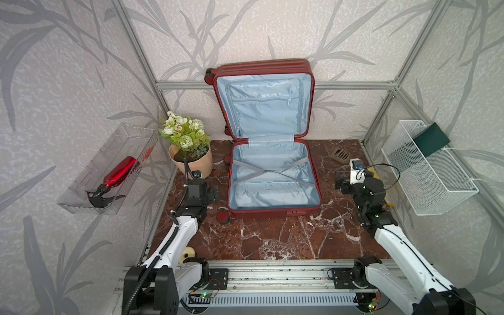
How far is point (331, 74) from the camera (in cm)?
94.7
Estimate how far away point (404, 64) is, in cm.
89.2
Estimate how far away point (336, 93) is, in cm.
103.0
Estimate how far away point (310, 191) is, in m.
0.943
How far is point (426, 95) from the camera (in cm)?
81.3
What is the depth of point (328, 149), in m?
1.199
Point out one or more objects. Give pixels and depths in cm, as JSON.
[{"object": "dark green card", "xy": [430, 140], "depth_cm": 74.4}, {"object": "white green artificial flowers", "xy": [196, 141], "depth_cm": 98.0}, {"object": "white wire mesh basket", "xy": [429, 176], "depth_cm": 64.6}]
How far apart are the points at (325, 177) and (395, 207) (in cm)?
37.7
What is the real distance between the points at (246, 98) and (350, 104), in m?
0.600
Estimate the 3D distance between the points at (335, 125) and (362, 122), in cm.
16.0
